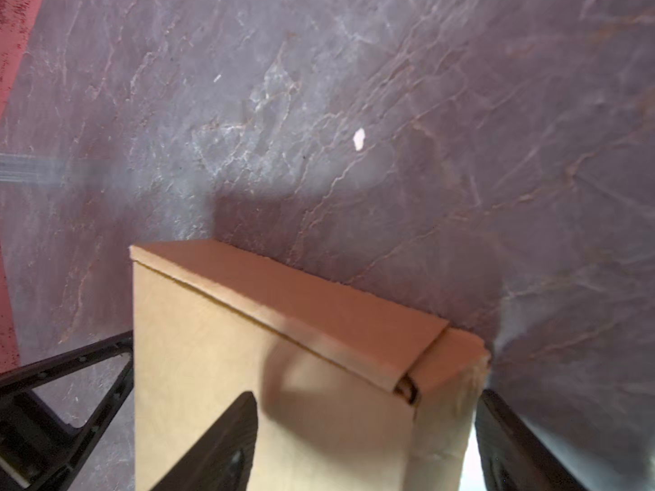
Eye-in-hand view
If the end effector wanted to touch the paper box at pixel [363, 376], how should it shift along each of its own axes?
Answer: The paper box at pixel [363, 376] is 0.001 meters right, 0.021 meters up and 0.007 meters back.
